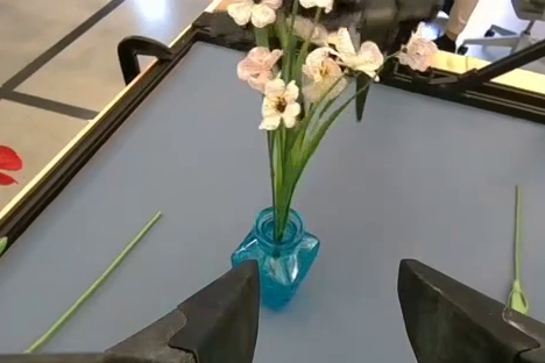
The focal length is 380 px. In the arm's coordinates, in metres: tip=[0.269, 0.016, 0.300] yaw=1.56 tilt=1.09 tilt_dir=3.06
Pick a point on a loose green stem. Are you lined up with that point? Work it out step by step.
Loose green stem: pixel (93, 285)
Spot straight below the gripper: below the picture
Error right in the picture ≈ -0.198 m
Error up in the picture ≈ 0.161 m
Picture right, in the arm's axes = (cos(yaw), sin(yaw)) = (cos(1.56), sin(1.56)) = (0.011, 1.000)
Picture up, in the arm's axes = (-sin(yaw), cos(yaw)) = (-1.000, 0.011)
Move = error right × picture right + error up × picture up = -0.198 × (0.011, 1.000) + 0.161 × (-1.000, 0.011) = (-0.163, -0.196) m
New position = tip + move = (0.269, 0.016) + (-0.163, -0.196) = (0.106, -0.180) m
Length of the move = √((-0.163)² + (-0.196)²) = 0.255 m
Lined up (within 0.02 m)? 0.255 ≥ 0.02, so no
